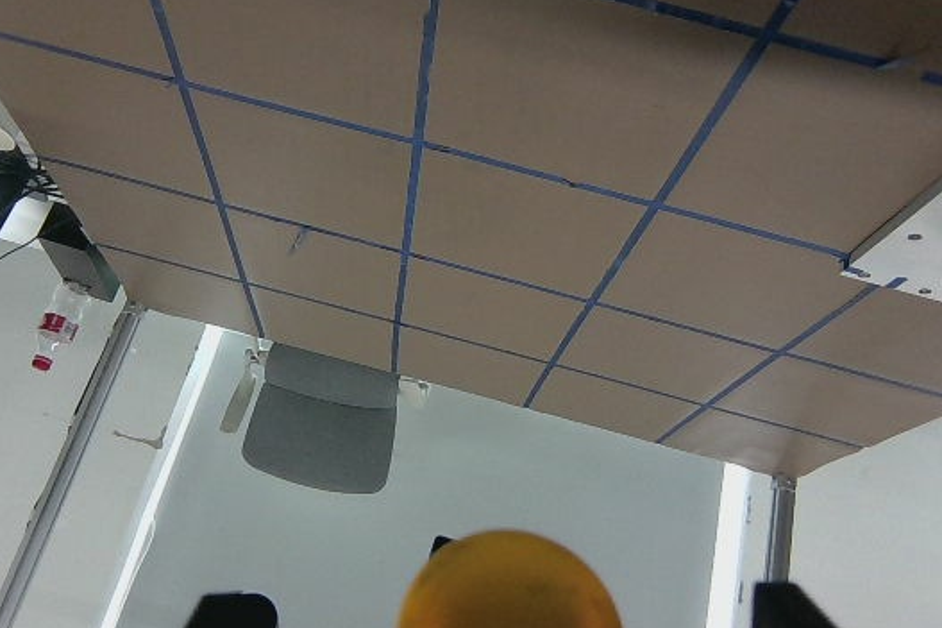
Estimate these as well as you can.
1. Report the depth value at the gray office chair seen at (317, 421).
2.397 metres
